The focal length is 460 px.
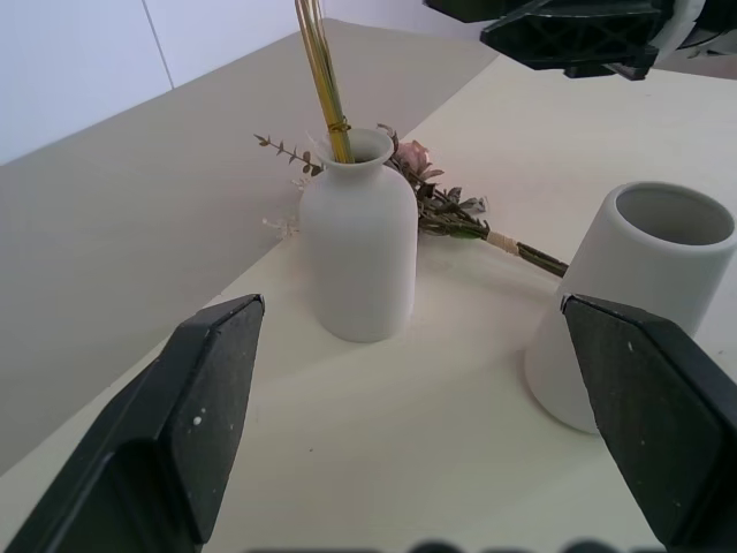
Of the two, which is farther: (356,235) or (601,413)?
(356,235)

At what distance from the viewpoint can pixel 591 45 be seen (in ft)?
0.565

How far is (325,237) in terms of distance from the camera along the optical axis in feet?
0.873

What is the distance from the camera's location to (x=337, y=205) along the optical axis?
0.845ft

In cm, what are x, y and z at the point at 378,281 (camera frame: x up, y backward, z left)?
(-0.1, -28.7, -0.4)

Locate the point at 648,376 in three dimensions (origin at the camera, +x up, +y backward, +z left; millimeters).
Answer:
(-15, -72, -44)

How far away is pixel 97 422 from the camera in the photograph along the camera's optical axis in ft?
0.197

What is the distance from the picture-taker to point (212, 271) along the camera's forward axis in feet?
1.270

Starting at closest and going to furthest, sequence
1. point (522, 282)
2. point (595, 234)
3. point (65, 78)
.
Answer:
1. point (595, 234)
2. point (522, 282)
3. point (65, 78)

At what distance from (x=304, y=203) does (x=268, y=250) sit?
14.2 cm

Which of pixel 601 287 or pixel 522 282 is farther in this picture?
pixel 522 282

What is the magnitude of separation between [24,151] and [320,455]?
559mm

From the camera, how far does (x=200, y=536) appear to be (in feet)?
0.218

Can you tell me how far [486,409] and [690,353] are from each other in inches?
8.98

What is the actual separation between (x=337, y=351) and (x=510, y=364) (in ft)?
0.390

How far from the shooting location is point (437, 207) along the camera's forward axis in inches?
14.42

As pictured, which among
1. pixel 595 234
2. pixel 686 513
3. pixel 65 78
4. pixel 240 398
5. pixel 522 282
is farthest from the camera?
pixel 65 78

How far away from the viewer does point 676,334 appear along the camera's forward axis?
72mm

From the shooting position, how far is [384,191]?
0.853 ft

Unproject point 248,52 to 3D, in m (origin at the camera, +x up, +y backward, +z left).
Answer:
(0.399, -0.780, 0.215)

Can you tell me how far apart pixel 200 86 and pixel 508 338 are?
617 millimetres

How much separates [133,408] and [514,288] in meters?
0.328
